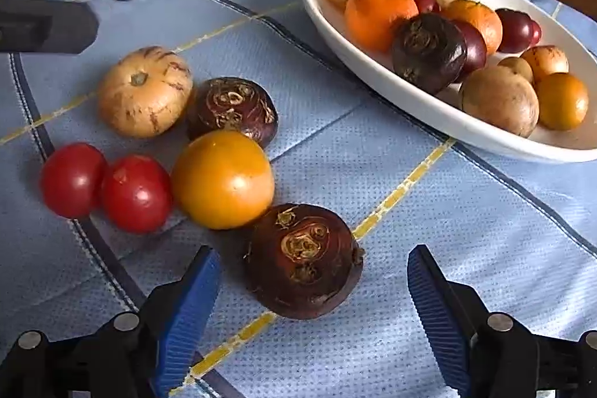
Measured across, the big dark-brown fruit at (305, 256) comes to 4.0 centimetres.
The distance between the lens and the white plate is 17.2 centimetres.
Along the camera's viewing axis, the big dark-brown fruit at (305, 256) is 11.6 centimetres out.
